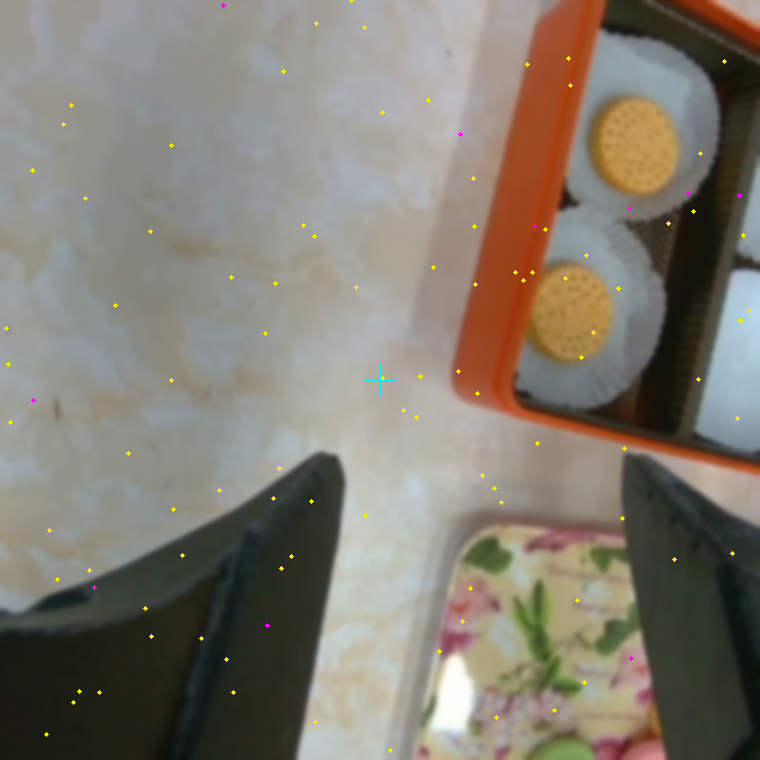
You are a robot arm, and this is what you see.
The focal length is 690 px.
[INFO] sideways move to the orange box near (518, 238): Right 16 mm
